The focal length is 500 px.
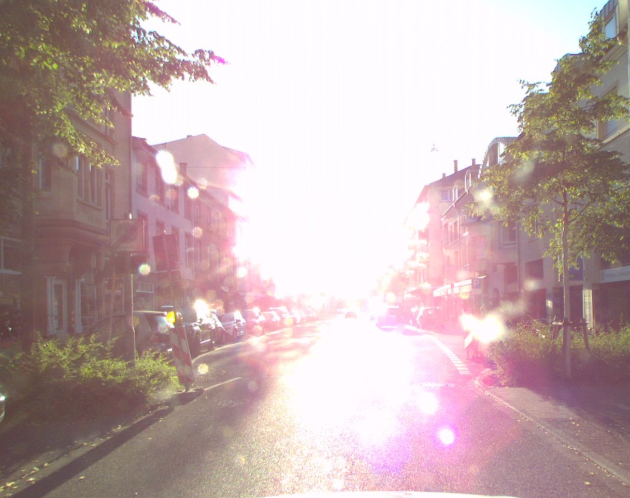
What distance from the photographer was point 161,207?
29067mm

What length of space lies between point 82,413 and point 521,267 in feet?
82.3

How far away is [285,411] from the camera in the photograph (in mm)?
7209

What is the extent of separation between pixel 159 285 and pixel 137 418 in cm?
2188

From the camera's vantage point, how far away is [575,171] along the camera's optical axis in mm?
8424

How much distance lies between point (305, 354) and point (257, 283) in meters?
39.2

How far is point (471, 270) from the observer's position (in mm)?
35916

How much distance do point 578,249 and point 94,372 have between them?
9.04m

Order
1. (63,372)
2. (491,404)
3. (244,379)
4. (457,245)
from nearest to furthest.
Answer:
(491,404) < (63,372) < (244,379) < (457,245)

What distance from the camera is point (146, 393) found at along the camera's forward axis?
27.1 feet

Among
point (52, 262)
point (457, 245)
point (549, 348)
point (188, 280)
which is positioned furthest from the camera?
point (457, 245)

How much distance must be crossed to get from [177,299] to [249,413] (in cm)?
2559

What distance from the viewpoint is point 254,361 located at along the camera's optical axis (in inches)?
570

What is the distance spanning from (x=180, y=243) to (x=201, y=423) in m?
25.8

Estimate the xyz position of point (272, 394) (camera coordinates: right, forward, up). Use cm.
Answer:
(-75, 894, -259)

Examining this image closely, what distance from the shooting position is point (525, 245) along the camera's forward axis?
26909 millimetres

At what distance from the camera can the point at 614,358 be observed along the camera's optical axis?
9.10 metres

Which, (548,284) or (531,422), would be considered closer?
(531,422)

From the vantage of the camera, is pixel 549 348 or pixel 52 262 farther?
pixel 52 262

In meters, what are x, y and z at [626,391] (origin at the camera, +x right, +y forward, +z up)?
(5.24, 7.78, -2.36)

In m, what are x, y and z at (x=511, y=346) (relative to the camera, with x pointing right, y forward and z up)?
(3.87, 9.43, -1.91)

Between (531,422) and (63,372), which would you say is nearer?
(531,422)

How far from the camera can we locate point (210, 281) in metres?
37.0
